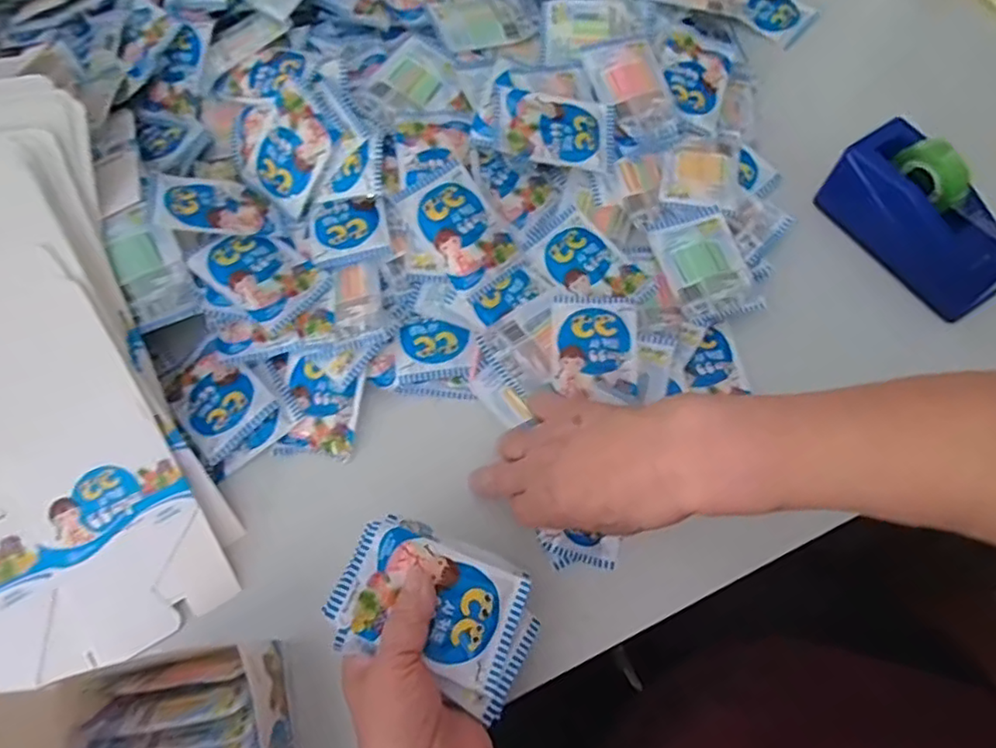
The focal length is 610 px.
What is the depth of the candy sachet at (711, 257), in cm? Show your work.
Opposite edges: (670, 203), (722, 320)
Physical span ≈ 10.3 cm
Span in the image = √((722 - 670)² + (320 - 203)²) = 128 px
Distance = focal length × physical span / span in the image = 610 × 10.3 / 128 = 49.1 cm
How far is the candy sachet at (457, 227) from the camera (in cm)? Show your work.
Opposite edges: (416, 188), (484, 284)
Physical span ≈ 9.4 cm
Span in the image = √((484 - 416)² + (284 - 188)²) = 118 px
Distance = focal length × physical span / span in the image = 610 × 9.4 / 118 = 48.6 cm
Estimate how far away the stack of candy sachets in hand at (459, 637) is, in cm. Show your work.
Opposite edges: (345, 567), (526, 658)
Physical span ≈ 12.1 cm
Span in the image = √((526 - 345)² + (658 - 567)²) = 203 px
Distance = focal length × physical span / span in the image = 610 × 12.1 / 203 = 36.4 cm
